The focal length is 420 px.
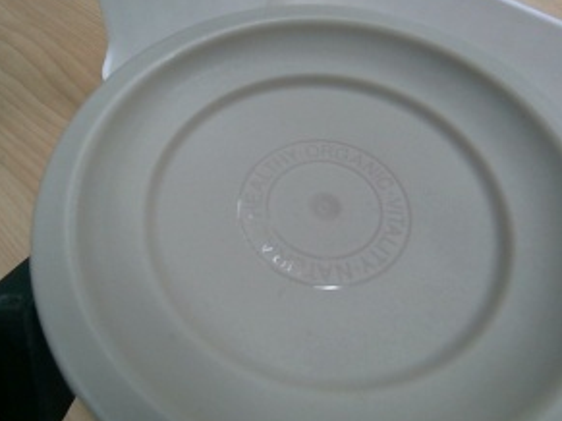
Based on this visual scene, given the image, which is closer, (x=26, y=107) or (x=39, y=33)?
(x=26, y=107)

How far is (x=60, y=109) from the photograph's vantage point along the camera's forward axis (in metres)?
0.261

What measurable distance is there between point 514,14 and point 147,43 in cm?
18.2

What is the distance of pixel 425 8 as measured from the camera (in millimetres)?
218

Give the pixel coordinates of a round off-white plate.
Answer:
[337,240]

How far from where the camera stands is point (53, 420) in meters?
0.065

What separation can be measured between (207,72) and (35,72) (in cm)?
25.6

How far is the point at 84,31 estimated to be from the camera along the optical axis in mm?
309

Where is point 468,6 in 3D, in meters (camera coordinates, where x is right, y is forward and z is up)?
(0.090, 0.205, 0.098)

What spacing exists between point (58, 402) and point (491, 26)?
225 millimetres

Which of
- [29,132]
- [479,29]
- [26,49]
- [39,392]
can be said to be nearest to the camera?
[39,392]

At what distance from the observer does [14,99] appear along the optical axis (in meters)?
0.264

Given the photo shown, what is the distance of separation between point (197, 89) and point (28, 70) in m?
0.262

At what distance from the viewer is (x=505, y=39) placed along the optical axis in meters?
0.201

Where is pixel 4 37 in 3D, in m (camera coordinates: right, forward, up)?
(-0.206, 0.301, 0.129)

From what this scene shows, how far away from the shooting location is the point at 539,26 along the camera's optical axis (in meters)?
0.190

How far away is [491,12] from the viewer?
0.199m

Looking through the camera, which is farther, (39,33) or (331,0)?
(39,33)
